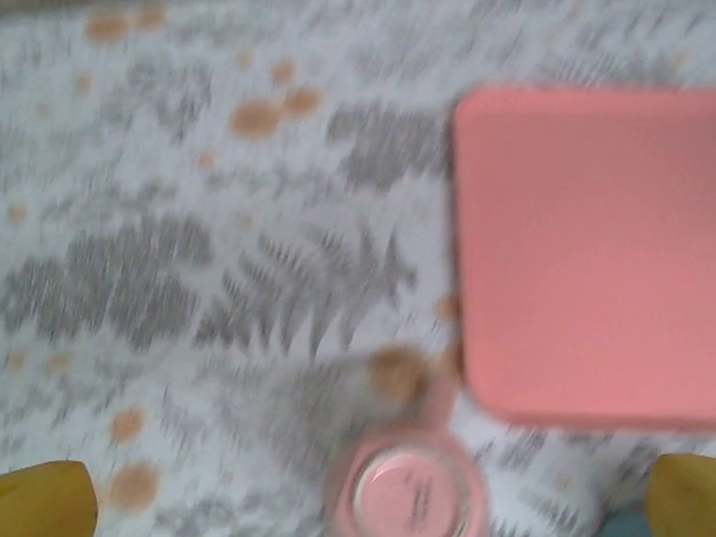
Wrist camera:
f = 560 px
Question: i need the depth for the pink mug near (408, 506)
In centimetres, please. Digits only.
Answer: 22.2

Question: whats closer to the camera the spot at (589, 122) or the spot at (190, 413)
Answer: spot at (190, 413)

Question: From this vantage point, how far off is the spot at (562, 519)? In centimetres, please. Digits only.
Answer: 31.9

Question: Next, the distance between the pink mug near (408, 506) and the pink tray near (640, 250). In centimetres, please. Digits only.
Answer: 26.9

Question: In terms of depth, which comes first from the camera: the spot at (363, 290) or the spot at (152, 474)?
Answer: spot at (152, 474)

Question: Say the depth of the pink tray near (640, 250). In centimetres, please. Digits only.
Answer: 39.1

